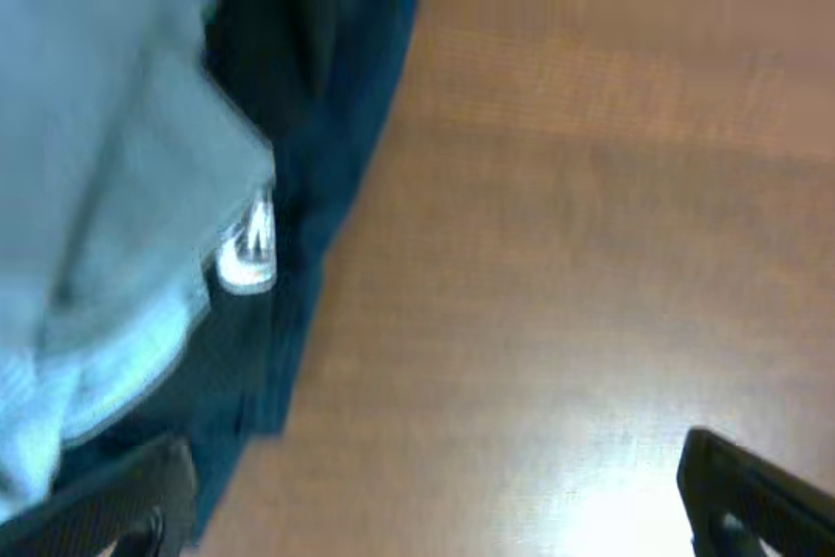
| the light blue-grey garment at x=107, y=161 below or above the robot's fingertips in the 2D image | above |
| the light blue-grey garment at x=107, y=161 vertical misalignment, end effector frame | up 5cm |
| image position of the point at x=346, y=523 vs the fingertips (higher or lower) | lower |
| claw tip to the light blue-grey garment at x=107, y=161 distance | 9cm |
